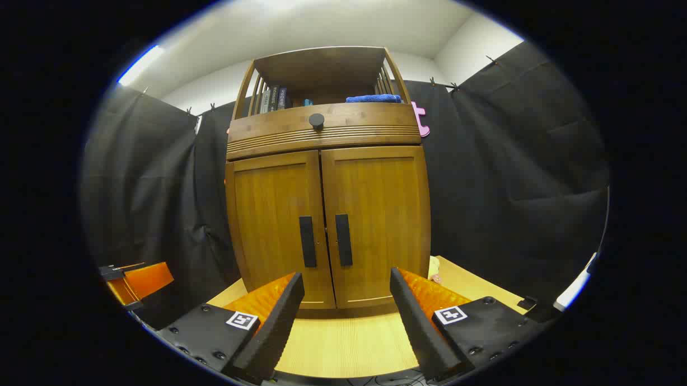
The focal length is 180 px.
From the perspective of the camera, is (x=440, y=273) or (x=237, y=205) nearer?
(x=237, y=205)

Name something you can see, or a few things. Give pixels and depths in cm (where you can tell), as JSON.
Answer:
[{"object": "round dark knob", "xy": [316, 121], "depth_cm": 41.5}, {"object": "pale wooden table", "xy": [346, 343]}, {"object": "blue cloth", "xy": [374, 98], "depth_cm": 49.4}, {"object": "brown wooden shoe cabinet", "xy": [329, 175], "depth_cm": 45.0}, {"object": "dark vertical handle", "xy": [344, 240], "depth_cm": 42.6}]

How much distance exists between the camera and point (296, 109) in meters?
0.458

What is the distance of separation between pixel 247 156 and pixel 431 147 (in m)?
1.039

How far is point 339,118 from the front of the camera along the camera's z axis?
1.508 feet

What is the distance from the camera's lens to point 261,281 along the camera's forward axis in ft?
1.433

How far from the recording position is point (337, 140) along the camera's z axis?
453mm

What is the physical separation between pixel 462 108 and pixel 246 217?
1.518 meters

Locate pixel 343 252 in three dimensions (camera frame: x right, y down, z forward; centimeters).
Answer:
(0.0, 16.8, 42.2)

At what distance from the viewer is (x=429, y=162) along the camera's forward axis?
102.2 centimetres

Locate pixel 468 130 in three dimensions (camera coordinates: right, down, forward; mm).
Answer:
(899, -512, 979)

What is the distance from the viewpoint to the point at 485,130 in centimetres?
84.6

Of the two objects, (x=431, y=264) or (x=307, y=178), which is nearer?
(x=307, y=178)

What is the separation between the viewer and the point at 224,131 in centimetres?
98.8

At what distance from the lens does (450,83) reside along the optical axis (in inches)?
40.26

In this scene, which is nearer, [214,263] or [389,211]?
[389,211]

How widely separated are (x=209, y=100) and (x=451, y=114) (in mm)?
1906

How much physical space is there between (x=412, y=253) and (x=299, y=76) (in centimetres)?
96.9
